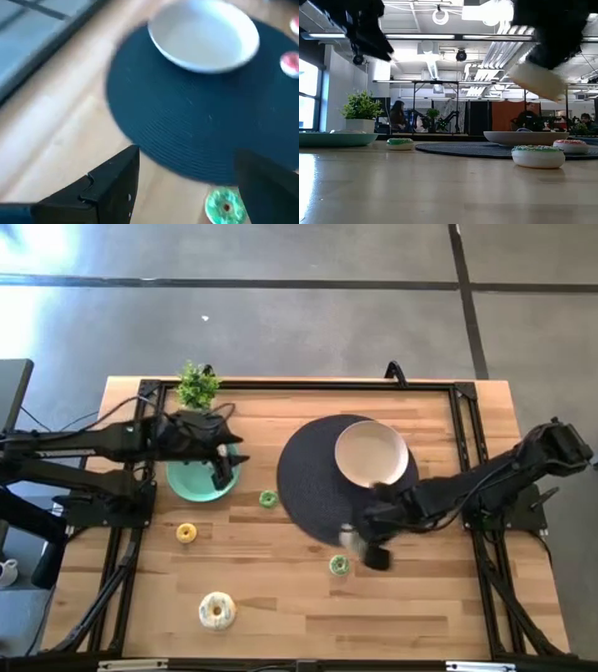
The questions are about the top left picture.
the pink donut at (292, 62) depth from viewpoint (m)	0.40
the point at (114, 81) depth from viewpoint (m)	0.39
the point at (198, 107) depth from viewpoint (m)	0.36
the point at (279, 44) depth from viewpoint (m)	0.44
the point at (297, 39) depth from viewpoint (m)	0.46
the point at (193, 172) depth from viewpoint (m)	0.30
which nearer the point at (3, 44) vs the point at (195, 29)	point at (195, 29)
